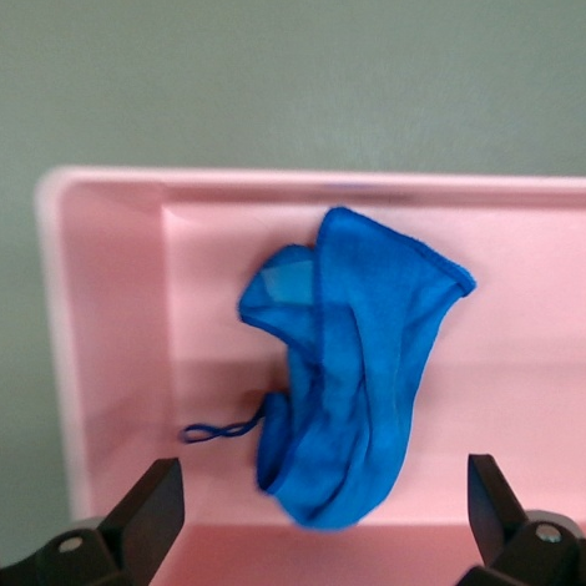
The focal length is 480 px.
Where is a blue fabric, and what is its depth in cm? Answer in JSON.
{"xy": [358, 304], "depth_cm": 26.5}
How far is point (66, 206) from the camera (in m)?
0.194
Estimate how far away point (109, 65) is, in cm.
26.9
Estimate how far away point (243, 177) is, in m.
0.193
